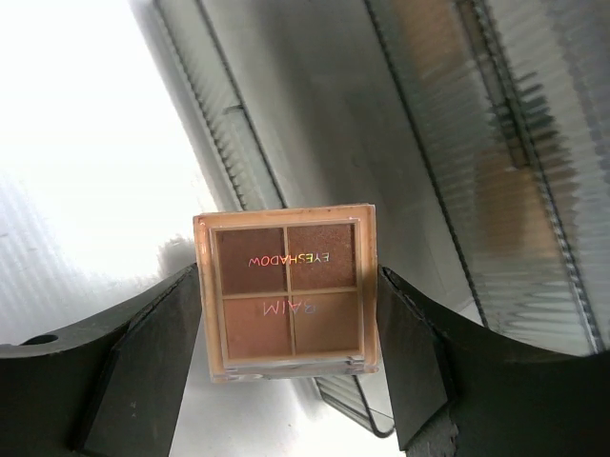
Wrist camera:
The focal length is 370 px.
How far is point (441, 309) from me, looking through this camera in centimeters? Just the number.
10.1
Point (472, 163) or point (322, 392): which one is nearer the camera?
point (472, 163)
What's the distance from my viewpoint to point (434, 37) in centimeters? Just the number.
15.5
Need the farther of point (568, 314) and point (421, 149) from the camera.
point (421, 149)
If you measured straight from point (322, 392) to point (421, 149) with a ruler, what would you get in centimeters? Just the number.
13.9
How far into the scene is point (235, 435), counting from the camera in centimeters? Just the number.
18.3
